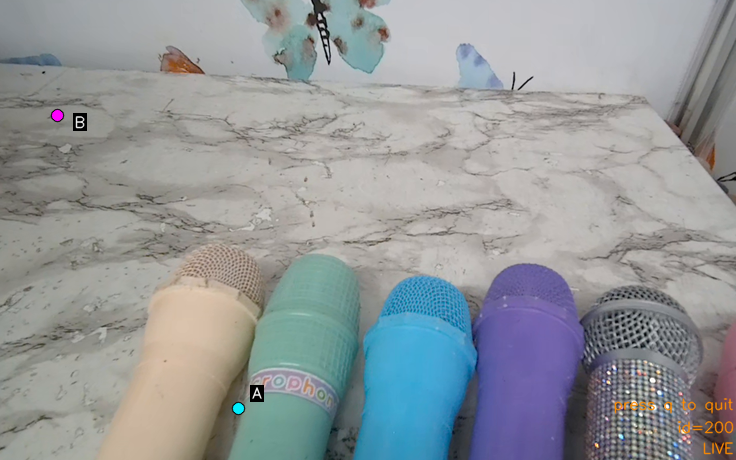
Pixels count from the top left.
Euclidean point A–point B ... 33 centimeters
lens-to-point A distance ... 20 centimeters
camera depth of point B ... 40 centimeters
